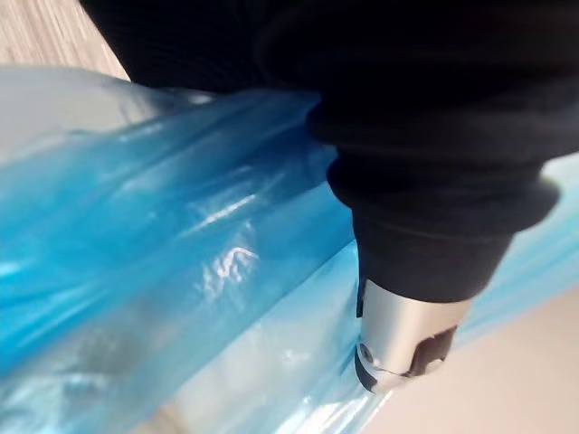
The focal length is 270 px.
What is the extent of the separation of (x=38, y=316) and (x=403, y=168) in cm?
23.1

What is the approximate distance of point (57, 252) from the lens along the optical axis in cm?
17.1

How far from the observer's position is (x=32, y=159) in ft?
0.522

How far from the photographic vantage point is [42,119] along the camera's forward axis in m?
0.164

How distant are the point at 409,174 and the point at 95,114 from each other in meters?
0.188

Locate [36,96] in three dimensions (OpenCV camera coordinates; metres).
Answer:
(-0.157, -0.078, 0.164)

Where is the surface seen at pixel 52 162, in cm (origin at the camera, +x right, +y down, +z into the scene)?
(-14.5, -3.7, 16.3)

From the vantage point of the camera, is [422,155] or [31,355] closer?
[422,155]

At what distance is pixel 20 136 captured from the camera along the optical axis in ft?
0.520

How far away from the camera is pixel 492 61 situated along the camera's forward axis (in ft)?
0.320

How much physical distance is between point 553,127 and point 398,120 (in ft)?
0.380

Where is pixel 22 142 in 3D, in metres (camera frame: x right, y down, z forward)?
(-0.160, -0.048, 0.158)

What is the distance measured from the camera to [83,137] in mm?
167

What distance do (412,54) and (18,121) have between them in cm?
21.5

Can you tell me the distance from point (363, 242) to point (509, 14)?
0.338ft

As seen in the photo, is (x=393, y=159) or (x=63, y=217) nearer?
(x=393, y=159)

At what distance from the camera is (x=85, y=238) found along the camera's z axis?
0.177 m

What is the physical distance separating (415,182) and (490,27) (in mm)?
50

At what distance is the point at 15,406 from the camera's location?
17.7 centimetres

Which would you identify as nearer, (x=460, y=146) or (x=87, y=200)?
(x=460, y=146)

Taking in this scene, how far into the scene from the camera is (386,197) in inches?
3.75
